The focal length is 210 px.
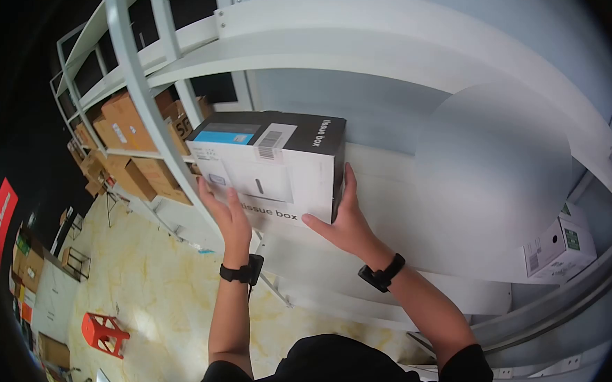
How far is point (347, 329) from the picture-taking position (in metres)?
1.158

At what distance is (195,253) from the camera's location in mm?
1801

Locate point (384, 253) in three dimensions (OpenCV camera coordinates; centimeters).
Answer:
(13.4, 10.8, 34.0)

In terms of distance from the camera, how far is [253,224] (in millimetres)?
495

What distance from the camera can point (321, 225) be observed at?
14.37 inches

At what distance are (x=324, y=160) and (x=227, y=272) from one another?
0.281m

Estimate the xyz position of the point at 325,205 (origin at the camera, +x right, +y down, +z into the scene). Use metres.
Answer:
(0.035, 0.027, 0.388)

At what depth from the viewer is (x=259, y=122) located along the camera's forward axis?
0.363 meters

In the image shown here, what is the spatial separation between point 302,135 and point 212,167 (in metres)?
0.198

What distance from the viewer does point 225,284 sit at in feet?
1.202

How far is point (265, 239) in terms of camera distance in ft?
2.786

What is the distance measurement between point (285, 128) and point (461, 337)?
482 mm

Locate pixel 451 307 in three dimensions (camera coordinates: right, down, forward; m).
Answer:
(0.263, 0.211, 0.277)

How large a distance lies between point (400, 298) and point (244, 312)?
0.303 metres

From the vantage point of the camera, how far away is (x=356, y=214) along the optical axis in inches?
14.34

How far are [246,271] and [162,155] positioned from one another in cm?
28.5

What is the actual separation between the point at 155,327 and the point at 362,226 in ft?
6.425

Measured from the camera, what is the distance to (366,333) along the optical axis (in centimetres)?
114.4
